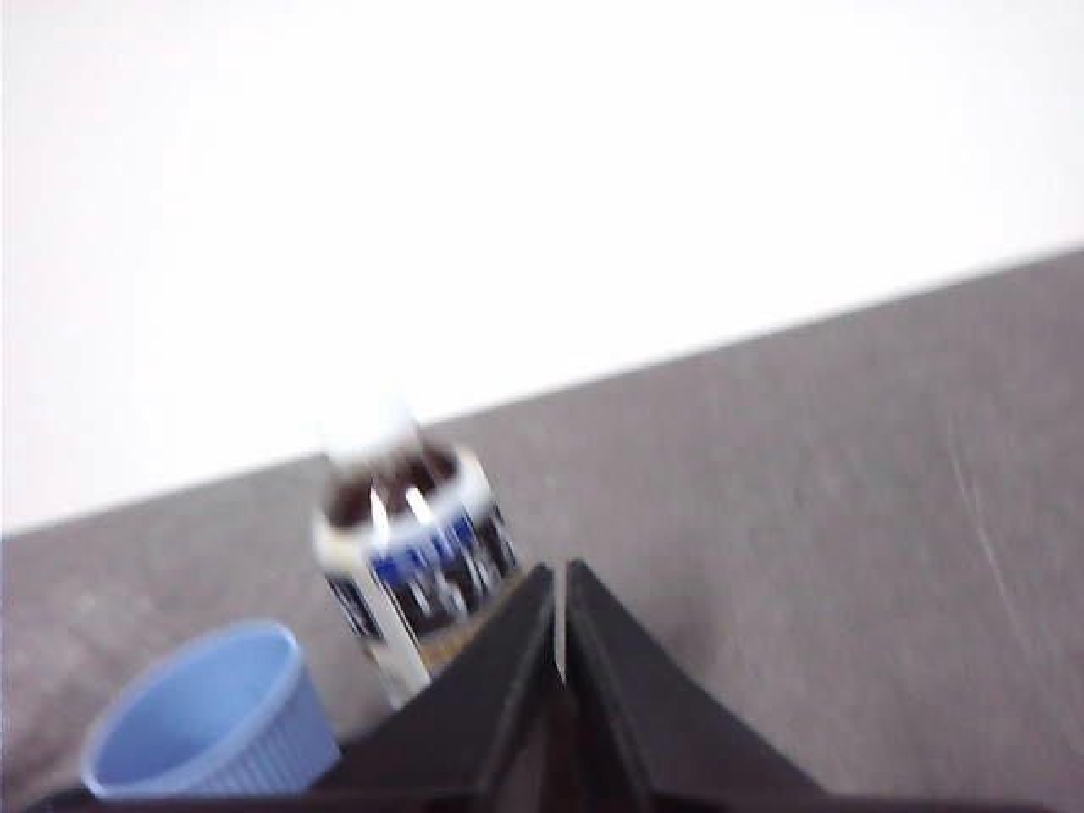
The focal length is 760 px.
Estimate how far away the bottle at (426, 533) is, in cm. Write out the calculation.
Real size ≈ 5.9 cm
Edges: (329, 583), (494, 500)
Size in pixels = √((494 - 329)² + (583 - 500)²) = 185 px
Depth = focal length × real size / size in pixels = 760 × 5.9 / 185 = 24.2 cm
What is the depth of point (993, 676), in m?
0.325
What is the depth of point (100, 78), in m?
0.656
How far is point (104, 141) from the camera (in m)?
0.678
